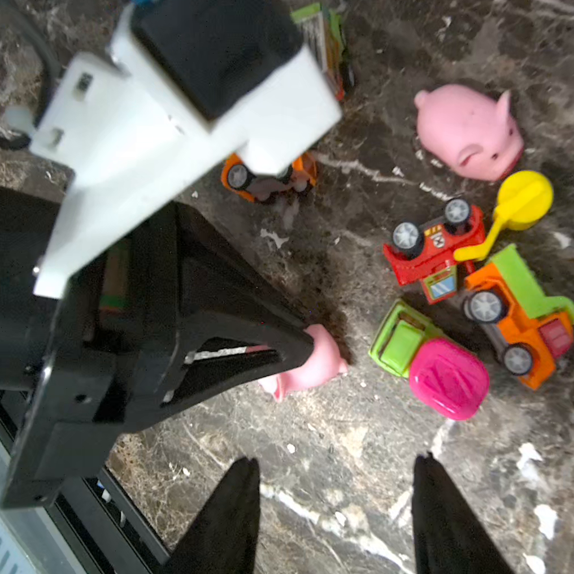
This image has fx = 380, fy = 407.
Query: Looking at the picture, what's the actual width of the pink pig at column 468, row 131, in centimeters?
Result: About 4.4 cm, judging by the image.
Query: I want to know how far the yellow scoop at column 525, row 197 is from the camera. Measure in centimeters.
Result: Approximately 15.1 cm.
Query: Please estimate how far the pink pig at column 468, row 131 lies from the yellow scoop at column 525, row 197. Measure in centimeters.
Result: I'd say 3.5 cm.
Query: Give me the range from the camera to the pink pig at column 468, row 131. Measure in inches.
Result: Approximately 6.3 in.
